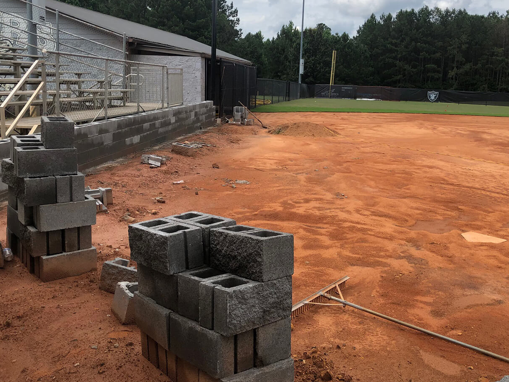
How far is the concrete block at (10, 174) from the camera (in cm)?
584.0
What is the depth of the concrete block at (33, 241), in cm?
532.0
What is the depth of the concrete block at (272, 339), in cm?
339.8
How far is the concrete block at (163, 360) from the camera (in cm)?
373.2
